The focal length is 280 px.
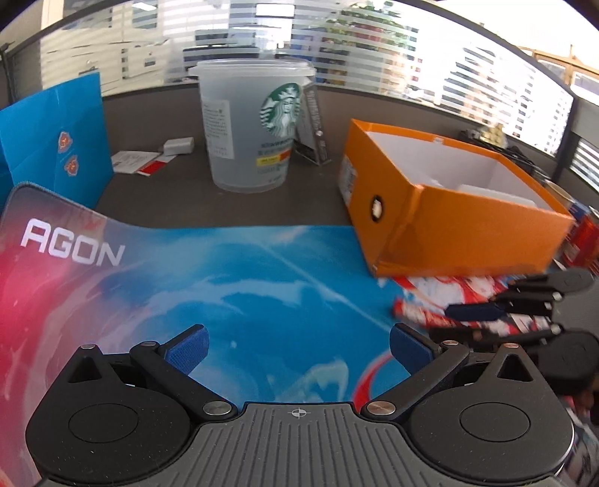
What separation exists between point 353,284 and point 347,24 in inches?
17.43

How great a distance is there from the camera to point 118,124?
1.430 ft

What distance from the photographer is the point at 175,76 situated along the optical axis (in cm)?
40.0

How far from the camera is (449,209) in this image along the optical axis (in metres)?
0.213

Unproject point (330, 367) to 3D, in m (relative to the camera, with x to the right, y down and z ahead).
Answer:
(0.022, 0.080, 0.194)

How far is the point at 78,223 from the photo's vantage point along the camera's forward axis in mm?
221

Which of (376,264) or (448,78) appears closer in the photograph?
(376,264)

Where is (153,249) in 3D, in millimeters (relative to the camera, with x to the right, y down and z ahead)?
(-155, -10, 267)

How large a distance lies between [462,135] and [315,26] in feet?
1.117

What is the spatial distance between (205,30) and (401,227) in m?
0.466

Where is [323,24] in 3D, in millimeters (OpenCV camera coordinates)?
(40, -403, 356)

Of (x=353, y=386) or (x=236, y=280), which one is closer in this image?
(x=353, y=386)

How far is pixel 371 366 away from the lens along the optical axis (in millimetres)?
197

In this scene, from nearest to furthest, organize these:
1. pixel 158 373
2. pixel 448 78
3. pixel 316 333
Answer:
pixel 158 373
pixel 316 333
pixel 448 78

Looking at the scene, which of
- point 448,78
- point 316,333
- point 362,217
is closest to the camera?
point 316,333

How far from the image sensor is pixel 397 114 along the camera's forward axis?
46.5 centimetres

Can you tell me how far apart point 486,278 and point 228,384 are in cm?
30.1

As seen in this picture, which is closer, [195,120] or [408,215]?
[408,215]

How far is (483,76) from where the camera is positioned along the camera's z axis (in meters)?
0.396

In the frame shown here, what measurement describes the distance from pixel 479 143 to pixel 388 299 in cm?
40.3

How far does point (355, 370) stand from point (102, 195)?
1.379 feet

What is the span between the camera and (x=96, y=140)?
1.025 ft

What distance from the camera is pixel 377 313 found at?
236mm
